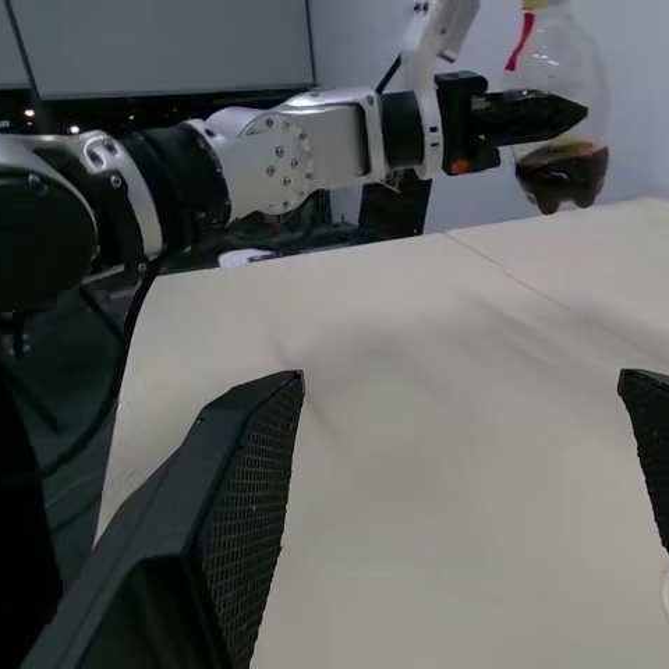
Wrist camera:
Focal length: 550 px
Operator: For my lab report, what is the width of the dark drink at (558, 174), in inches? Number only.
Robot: 2.5
